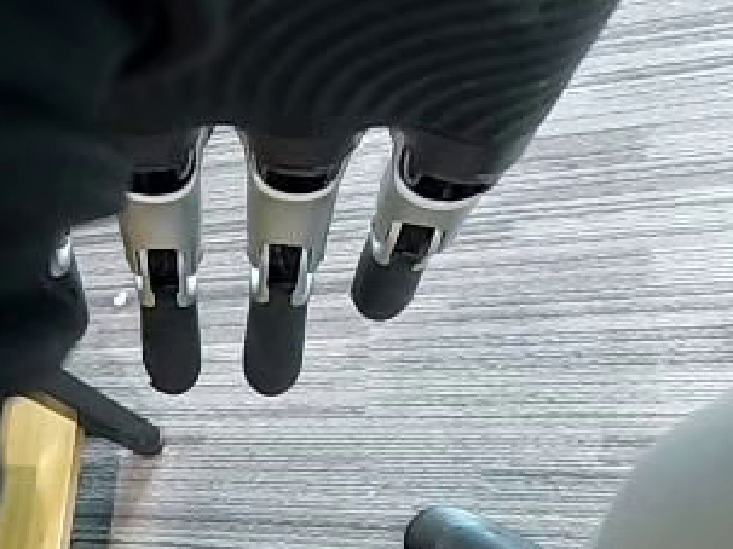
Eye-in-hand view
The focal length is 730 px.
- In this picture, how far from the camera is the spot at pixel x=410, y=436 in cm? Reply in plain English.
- The camera is separated from the spot at pixel x=410, y=436 by 56.9 cm.
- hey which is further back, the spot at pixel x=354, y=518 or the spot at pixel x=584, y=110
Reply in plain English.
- Between the spot at pixel x=584, y=110 and the spot at pixel x=354, y=518, the one that lies farther from the camera is the spot at pixel x=584, y=110.
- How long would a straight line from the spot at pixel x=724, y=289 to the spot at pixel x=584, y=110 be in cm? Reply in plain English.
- The Euclidean distance from the spot at pixel x=724, y=289 to the spot at pixel x=584, y=110 measures 18.1 cm.
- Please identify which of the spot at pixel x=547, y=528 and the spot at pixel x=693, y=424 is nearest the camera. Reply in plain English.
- Out of the spot at pixel x=547, y=528 and the spot at pixel x=693, y=424, closest to the camera is the spot at pixel x=693, y=424.
